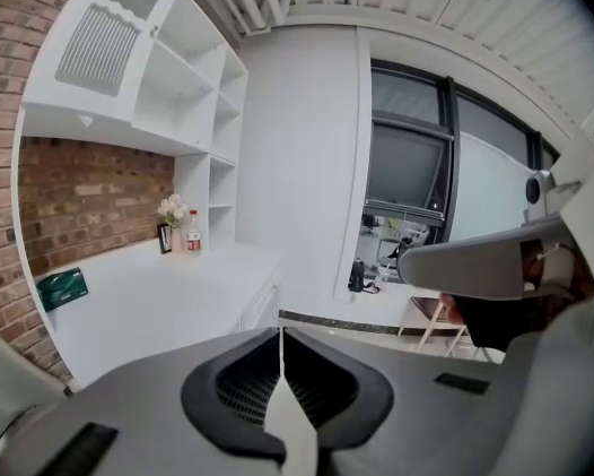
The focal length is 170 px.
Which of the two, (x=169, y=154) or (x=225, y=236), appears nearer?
(x=169, y=154)

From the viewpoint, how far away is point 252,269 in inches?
28.00

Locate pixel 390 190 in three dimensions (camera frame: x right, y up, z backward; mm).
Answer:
(879, 442, -1489)

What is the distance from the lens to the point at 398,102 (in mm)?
1335

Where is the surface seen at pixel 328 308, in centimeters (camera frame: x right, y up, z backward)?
(27.5, -60.4, -140.9)

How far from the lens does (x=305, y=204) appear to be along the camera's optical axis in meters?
1.261

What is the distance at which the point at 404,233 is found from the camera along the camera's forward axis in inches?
62.08

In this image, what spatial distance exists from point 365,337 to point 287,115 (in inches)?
75.20

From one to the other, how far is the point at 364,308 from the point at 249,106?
192.7 cm

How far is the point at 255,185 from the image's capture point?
1267mm

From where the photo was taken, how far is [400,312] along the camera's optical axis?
4.350 ft

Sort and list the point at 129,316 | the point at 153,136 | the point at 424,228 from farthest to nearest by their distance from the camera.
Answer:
the point at 424,228, the point at 153,136, the point at 129,316

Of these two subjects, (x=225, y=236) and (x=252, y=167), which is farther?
(x=252, y=167)

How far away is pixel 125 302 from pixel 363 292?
4.862ft

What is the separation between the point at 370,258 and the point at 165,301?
5.755 ft

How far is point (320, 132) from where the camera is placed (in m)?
1.148

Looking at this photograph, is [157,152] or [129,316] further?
[157,152]

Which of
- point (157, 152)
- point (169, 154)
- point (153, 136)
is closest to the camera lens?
point (153, 136)

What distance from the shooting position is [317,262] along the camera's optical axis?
1344 mm

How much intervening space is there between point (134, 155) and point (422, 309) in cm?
198.5

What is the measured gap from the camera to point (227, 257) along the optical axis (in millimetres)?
809

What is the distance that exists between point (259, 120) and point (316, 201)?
792 millimetres

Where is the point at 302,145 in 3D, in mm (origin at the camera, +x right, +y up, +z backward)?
(48, 688, -1177)
